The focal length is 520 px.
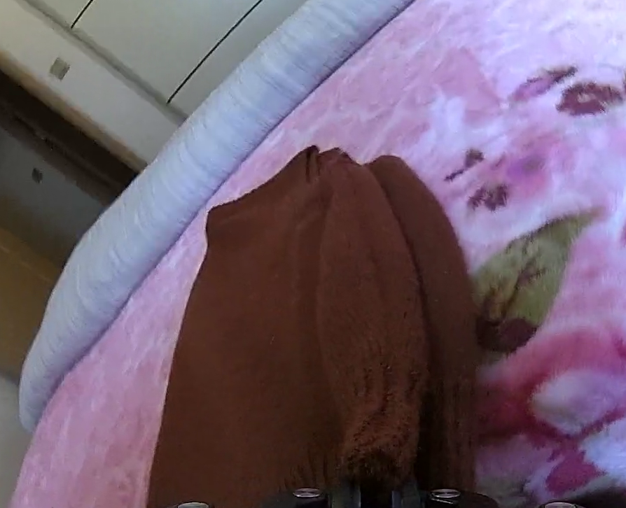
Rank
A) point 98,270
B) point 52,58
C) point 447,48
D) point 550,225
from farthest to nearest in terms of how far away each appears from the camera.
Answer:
point 52,58
point 98,270
point 447,48
point 550,225

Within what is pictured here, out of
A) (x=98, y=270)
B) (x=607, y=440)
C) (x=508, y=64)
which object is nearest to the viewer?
(x=607, y=440)

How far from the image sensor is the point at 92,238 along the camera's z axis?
1.131 meters

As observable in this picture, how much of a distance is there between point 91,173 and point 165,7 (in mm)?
1243

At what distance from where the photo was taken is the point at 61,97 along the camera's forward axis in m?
1.958

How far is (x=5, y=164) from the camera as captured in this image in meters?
2.665

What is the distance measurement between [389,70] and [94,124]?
1769 millimetres

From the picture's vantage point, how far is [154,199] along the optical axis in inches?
38.23

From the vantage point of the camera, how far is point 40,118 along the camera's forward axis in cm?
258.5

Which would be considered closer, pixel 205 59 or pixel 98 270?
pixel 98 270

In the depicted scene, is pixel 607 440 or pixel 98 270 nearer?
pixel 607 440

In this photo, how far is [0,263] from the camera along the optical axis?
2113 millimetres

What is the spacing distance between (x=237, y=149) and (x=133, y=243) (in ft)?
0.931

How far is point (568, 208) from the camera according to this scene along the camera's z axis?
0.731 feet

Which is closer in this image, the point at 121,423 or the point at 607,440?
the point at 607,440

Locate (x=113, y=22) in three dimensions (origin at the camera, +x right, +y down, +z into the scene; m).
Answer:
(-0.819, -0.956, 1.847)

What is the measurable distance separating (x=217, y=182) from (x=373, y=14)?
0.404 meters

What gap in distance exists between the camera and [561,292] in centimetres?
19.5

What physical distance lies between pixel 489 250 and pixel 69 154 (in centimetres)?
293.0

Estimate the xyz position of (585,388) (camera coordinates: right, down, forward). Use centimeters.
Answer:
(9.4, 4.5, 15.8)

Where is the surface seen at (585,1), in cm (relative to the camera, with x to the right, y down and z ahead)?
(21.0, -21.9, 34.9)

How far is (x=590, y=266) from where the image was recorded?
19.2cm

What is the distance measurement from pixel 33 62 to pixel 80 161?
91.8 centimetres
